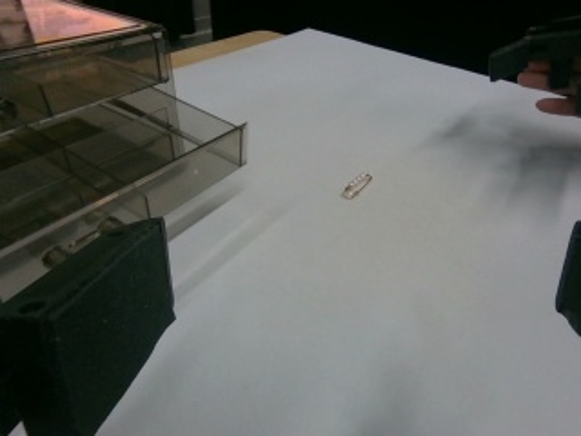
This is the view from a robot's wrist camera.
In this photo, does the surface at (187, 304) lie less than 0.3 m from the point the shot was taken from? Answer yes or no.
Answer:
Yes.
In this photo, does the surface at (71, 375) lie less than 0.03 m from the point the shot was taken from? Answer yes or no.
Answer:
No.
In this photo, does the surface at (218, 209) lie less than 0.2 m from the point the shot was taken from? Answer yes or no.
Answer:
No.
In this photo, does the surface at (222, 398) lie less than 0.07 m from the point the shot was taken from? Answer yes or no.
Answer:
No.
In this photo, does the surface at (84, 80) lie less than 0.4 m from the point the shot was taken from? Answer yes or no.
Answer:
Yes.
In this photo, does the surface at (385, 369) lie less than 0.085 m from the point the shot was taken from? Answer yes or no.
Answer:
No.
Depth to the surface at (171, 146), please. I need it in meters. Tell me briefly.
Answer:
Close to 0.29 m.
